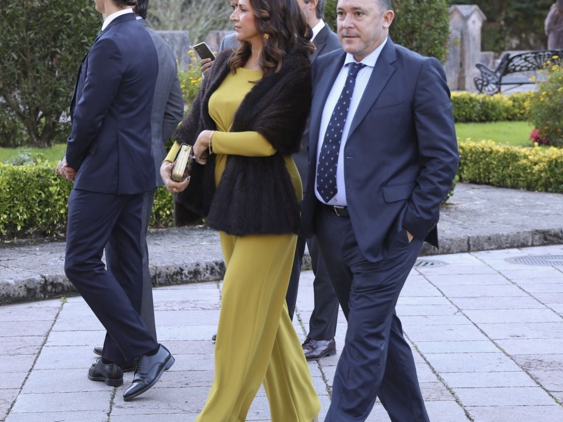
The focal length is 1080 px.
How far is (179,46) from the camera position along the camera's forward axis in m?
13.9

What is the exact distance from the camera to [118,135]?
4779 millimetres

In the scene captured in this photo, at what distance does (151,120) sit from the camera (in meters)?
5.24

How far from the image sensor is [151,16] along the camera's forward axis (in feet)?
98.1

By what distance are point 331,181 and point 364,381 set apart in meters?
0.71

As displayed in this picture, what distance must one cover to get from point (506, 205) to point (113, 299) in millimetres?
6233

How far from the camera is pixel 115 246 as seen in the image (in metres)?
5.10

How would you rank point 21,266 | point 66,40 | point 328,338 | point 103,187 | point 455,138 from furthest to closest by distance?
point 66,40 > point 21,266 > point 328,338 > point 103,187 > point 455,138

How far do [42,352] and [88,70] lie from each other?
1746mm

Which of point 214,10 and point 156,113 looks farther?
point 214,10

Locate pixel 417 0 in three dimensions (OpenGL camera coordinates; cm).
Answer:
(186, 289, -1458)

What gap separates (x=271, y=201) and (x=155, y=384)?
1562 millimetres

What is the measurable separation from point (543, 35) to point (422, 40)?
37.1 metres

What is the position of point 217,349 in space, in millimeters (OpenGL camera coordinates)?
(-235, -512, -3998)

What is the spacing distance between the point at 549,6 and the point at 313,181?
47231 millimetres

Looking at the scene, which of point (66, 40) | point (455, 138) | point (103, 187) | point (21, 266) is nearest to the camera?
point (455, 138)

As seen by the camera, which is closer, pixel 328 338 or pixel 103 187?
pixel 103 187

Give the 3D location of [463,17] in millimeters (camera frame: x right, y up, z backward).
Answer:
(3859, 4097, -22572)

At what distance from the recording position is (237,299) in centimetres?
394

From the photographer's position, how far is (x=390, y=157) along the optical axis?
3773 mm

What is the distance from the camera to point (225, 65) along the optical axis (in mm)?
4085

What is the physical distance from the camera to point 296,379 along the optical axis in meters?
4.27

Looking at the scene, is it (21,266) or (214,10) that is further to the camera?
(214,10)
